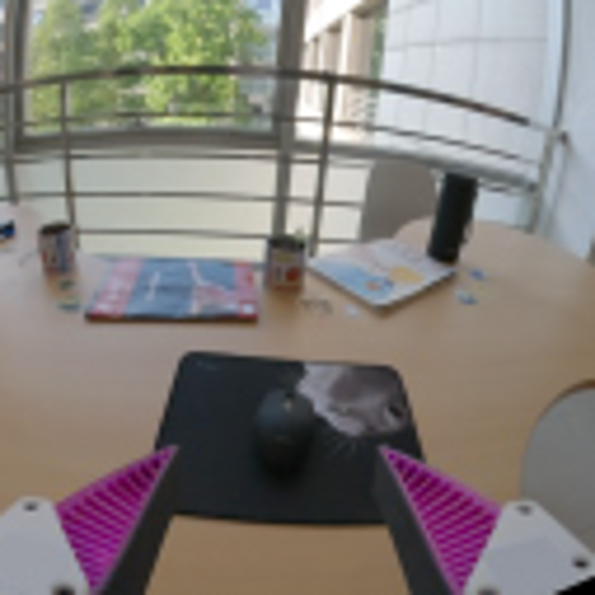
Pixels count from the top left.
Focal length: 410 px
spatial distance the spot at [489, 63] to the small jar at [288, 260] - 2.842 m.
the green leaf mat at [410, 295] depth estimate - Not found.
farther from lens, the dark mouse or the spot at [555, 194] - The spot at [555, 194].
depth at the black mouse mat at [222, 409] - 0.462 m.
spatial distance the spot at [269, 133] to the spot at [199, 222] - 0.586 m.
the spot at [475, 72] depth - 2.650 m.
